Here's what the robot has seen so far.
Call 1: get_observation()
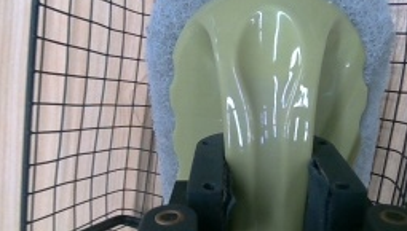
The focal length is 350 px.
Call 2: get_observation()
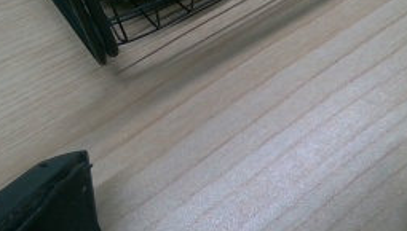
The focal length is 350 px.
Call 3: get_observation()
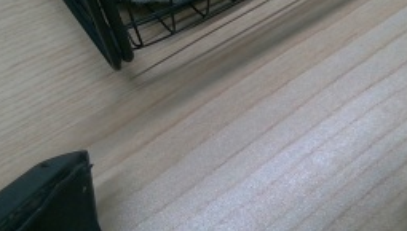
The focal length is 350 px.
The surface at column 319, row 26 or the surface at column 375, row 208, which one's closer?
surface at column 375, row 208

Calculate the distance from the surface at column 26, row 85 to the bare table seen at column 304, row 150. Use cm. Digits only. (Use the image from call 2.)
9.9

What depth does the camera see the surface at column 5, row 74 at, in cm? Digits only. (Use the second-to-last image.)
13.1

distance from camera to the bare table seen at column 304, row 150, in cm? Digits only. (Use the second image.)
10.6

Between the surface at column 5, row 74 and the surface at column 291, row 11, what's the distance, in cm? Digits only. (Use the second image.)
10.9

